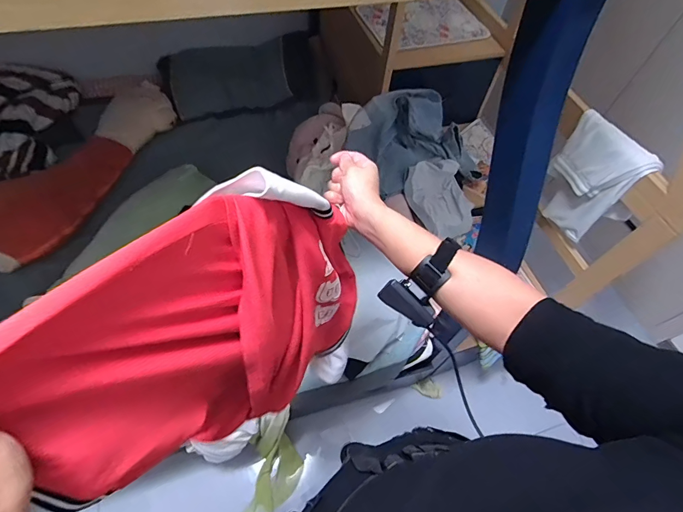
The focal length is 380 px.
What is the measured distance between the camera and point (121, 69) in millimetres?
1592

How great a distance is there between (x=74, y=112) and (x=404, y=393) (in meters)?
1.64

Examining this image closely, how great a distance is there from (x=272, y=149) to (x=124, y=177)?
56.6cm

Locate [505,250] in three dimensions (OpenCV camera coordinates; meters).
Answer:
(0.337, -0.010, 0.783)

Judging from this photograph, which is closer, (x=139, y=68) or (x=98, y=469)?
(x=98, y=469)

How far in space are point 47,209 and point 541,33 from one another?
1484 millimetres

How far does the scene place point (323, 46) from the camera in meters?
1.60

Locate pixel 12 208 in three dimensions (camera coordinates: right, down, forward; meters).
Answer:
(-1.040, -0.149, 1.199)

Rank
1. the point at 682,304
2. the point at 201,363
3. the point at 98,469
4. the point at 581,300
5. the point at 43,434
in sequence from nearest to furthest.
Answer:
1. the point at 43,434
2. the point at 98,469
3. the point at 201,363
4. the point at 682,304
5. the point at 581,300

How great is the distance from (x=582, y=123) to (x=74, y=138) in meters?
1.69

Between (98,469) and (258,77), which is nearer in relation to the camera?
(98,469)

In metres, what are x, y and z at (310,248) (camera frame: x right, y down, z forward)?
(-0.035, -0.009, 0.427)

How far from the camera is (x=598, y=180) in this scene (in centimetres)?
96.8

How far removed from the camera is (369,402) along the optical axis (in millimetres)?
1395

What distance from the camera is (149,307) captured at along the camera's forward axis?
30.9 centimetres

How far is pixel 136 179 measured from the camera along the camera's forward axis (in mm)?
1352

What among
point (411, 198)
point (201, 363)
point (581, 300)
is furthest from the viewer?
point (581, 300)

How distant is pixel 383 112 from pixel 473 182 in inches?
14.45

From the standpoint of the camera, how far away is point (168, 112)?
1.46 m

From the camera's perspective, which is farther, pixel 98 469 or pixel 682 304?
pixel 682 304

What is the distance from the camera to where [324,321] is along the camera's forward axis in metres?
0.55

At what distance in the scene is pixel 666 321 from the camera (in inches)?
62.60

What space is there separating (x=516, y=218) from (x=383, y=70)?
67.2 cm
